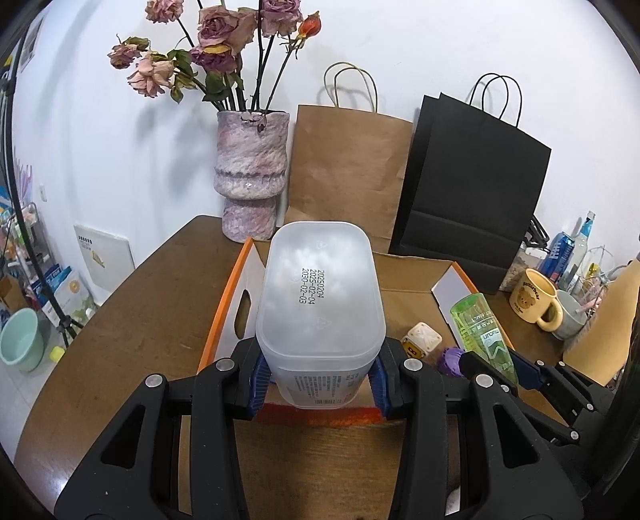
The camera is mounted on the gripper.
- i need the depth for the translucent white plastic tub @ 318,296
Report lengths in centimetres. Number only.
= 7.6
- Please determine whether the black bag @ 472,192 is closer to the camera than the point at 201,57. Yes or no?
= No
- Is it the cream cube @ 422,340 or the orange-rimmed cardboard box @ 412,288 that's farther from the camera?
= orange-rimmed cardboard box
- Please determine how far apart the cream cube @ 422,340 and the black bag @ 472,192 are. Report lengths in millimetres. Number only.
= 250
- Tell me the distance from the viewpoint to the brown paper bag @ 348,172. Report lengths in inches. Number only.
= 15.6
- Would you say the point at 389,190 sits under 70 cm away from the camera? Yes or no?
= Yes
